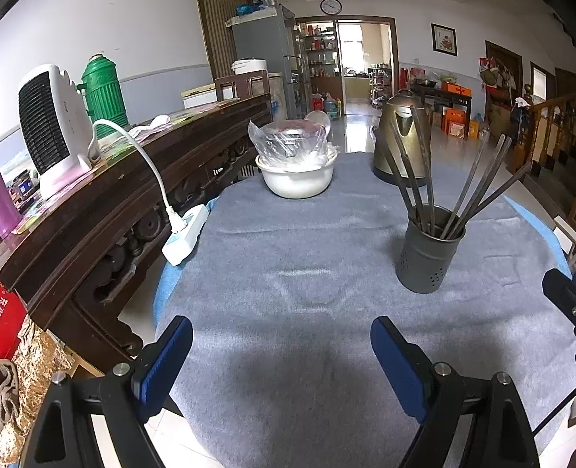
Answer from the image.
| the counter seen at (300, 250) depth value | 0.406 metres |
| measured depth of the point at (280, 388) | 0.228 metres |
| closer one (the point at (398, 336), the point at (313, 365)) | the point at (398, 336) |
